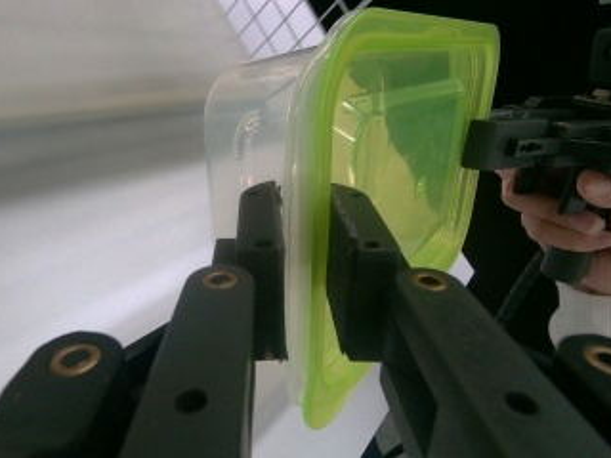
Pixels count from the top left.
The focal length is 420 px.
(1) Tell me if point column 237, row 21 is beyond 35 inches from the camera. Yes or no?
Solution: no
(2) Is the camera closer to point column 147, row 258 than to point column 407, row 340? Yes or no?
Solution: no
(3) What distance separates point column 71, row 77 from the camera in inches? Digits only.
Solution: 10
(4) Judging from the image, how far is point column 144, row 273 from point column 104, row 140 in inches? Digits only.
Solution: 4
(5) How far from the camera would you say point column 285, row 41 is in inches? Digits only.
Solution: 17
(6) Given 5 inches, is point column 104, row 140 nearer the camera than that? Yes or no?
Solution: no
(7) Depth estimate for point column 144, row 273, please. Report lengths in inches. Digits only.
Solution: 10
